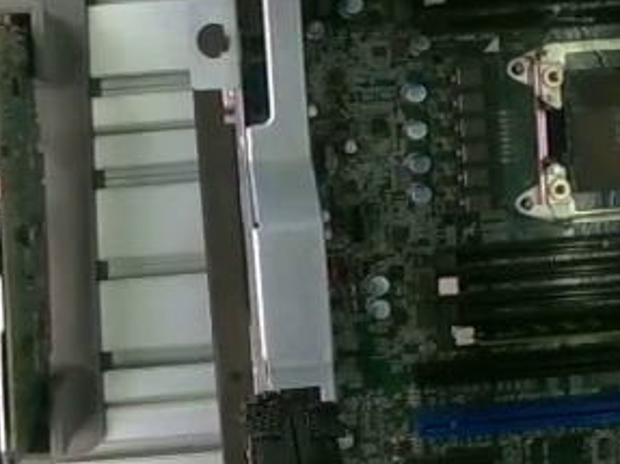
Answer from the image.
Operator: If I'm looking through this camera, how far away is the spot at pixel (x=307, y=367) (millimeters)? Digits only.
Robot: 207
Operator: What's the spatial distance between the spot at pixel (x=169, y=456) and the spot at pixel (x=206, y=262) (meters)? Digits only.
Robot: 0.087
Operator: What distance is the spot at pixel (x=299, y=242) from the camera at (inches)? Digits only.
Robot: 8.0
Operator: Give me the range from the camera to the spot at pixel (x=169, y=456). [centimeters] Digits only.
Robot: 37.6
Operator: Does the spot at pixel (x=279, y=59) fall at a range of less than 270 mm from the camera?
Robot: yes
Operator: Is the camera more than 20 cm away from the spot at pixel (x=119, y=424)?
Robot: yes
